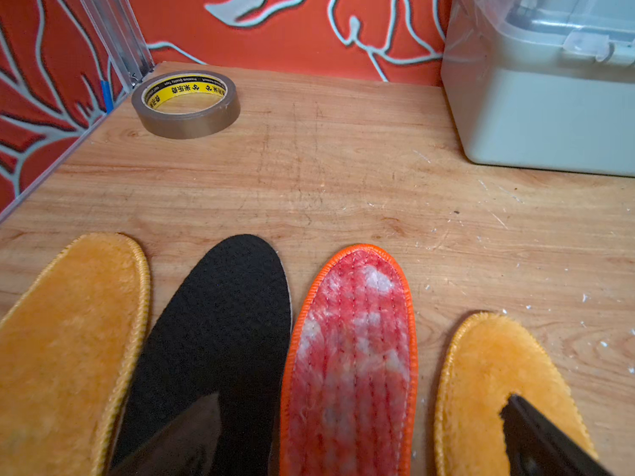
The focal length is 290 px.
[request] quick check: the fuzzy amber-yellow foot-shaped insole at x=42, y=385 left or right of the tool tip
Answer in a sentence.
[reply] The lateral correction needed for the fuzzy amber-yellow foot-shaped insole at x=42, y=385 is to the left.
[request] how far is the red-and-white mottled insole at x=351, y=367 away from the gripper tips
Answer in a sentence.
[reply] The Euclidean distance from the gripper fingertips to the red-and-white mottled insole at x=351, y=367 is 6.7 centimetres.
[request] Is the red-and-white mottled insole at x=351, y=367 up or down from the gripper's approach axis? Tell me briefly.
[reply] It's down.
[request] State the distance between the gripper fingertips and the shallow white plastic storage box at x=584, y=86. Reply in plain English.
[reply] Distance from the fingertips to the shallow white plastic storage box: 25.7 centimetres.
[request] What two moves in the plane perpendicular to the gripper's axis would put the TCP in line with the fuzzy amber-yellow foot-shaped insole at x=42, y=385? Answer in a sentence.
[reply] It's 16.1 centimetres to the left and 3.7 centimetres down in the gripper's frame.
